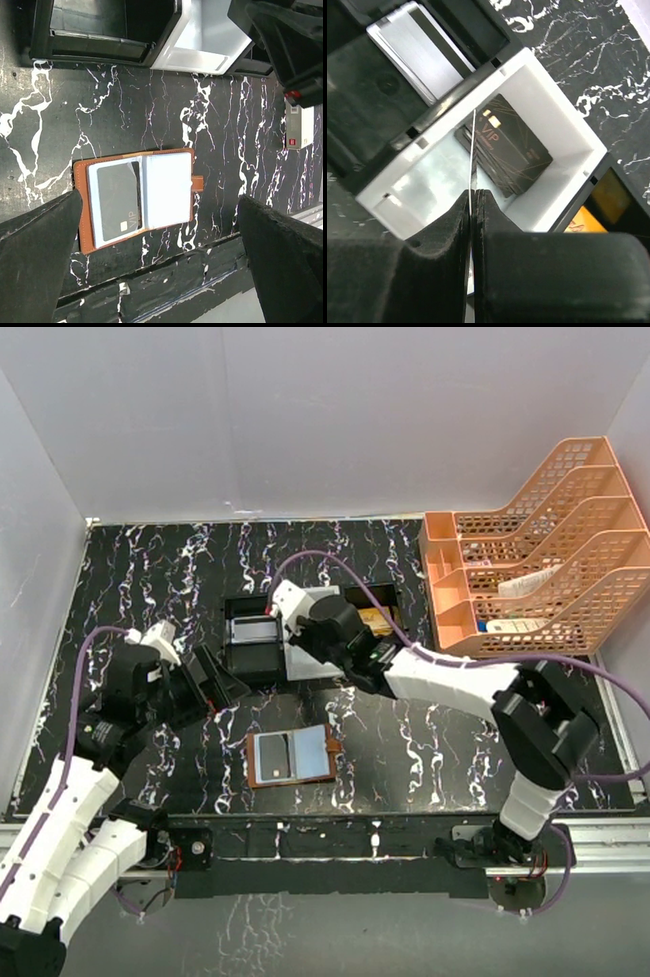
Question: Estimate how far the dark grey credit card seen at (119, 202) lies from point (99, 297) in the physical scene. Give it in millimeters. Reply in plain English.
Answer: Somewhere around 123 millimeters.

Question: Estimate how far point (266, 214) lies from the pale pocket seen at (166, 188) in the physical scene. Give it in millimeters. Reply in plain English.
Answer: Somewhere around 229 millimeters.

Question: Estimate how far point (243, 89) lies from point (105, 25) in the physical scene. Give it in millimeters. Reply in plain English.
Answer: Somewhere around 256 millimeters.

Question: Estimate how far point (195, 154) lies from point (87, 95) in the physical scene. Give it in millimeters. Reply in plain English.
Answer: Somewhere around 179 millimeters.

